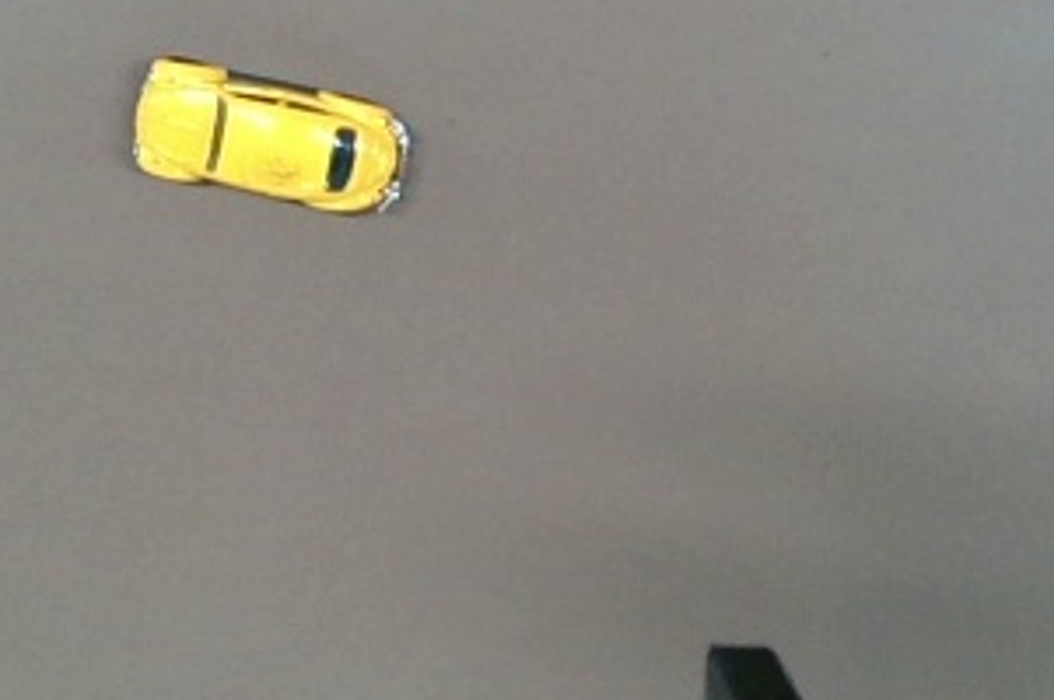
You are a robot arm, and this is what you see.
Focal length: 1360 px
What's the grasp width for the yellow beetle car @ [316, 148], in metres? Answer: Approximately 0.043 m
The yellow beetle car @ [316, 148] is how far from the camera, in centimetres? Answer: Approximately 52.7 cm
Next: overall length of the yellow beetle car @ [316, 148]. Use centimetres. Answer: Approximately 10.9 cm
